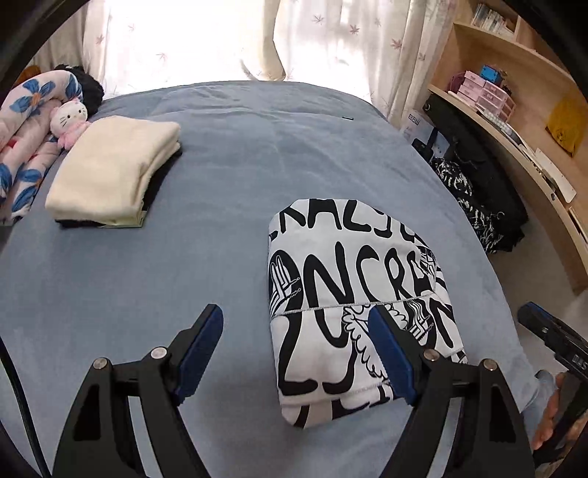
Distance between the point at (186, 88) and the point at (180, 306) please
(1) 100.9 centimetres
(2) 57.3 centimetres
1
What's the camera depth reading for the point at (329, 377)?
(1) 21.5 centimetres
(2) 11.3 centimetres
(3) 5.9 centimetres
1
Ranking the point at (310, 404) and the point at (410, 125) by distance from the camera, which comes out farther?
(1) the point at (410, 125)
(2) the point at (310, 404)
1
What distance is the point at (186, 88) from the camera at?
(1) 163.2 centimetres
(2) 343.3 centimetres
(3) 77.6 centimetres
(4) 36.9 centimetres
3
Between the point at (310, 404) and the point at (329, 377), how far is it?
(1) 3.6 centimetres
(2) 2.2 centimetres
1
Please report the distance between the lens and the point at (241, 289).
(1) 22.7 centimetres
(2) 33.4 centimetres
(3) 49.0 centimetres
2
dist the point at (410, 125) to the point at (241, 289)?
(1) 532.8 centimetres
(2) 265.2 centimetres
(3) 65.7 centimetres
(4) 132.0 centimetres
4
